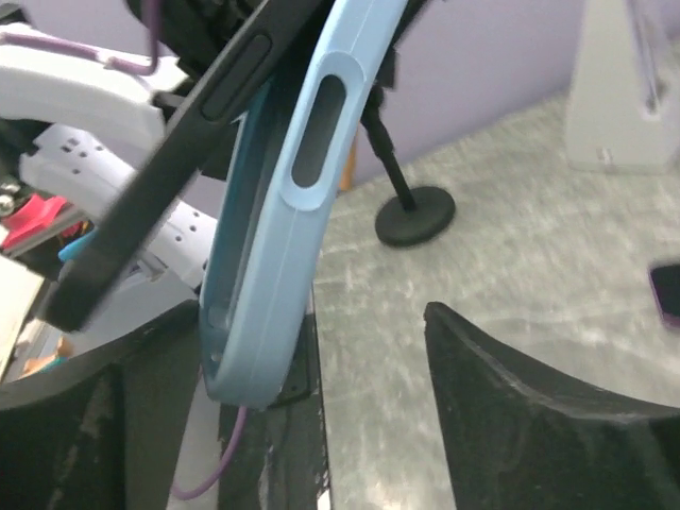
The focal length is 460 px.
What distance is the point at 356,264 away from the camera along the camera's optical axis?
0.61m

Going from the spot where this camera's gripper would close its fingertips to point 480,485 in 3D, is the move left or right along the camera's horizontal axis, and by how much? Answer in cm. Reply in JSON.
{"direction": "right", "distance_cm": 3.7}

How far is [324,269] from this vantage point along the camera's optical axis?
63.1 cm

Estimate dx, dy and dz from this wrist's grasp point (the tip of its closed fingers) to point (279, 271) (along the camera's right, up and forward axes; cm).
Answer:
(-0.2, 1.5, -6.8)

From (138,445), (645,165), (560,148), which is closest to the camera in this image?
(138,445)

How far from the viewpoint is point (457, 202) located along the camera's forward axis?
60.6 centimetres

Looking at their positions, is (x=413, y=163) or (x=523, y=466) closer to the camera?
(x=523, y=466)

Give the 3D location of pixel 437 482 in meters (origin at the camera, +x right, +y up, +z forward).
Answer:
(0.079, -0.186, 0.377)

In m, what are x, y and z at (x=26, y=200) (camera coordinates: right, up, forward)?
(-0.875, 0.152, 1.257)

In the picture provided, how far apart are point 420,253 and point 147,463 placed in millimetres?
490

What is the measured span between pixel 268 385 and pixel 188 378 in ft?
0.17

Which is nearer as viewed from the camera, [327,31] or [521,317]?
[327,31]

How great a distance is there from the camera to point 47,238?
49.27 inches

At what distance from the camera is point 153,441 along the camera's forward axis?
4.18 inches

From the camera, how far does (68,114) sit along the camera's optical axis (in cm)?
34.1

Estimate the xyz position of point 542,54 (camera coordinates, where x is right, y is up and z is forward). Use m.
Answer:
(0.297, 0.294, 0.676)

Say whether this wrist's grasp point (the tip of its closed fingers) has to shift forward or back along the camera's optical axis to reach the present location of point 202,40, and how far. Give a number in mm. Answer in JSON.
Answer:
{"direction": "forward", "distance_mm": 105}

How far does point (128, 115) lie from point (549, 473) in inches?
13.25

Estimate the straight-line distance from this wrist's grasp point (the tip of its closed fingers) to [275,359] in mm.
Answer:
62

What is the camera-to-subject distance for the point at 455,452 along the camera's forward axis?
114 mm

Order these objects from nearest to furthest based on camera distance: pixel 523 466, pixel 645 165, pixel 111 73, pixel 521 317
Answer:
pixel 523 466
pixel 111 73
pixel 521 317
pixel 645 165

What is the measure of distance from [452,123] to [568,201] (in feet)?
0.84

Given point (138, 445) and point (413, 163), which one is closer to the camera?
point (138, 445)

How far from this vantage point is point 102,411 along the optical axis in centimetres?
8.2

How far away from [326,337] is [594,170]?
1.210 ft

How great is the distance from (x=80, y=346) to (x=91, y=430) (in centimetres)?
80.1

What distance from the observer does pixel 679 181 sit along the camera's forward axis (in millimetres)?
476
